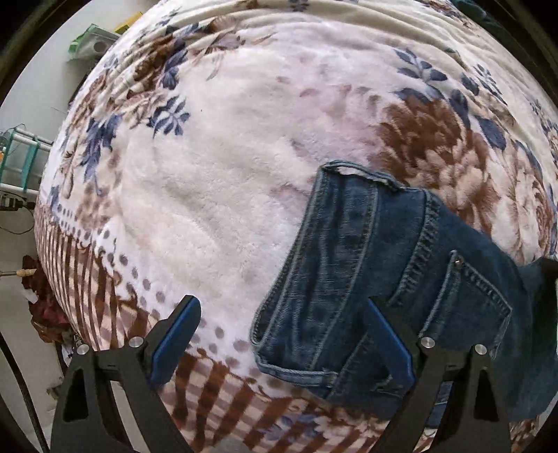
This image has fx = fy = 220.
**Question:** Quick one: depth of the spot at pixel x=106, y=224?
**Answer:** 6.7 inches.

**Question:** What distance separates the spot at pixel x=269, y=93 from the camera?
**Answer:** 6.4 inches.

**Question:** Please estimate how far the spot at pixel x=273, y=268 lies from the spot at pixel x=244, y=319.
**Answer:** 1.8 inches.

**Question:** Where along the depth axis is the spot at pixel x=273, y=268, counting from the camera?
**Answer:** 6.1 inches.

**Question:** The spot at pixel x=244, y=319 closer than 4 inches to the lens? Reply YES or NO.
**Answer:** NO.

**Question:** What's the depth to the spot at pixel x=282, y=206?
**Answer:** 6.2 inches.

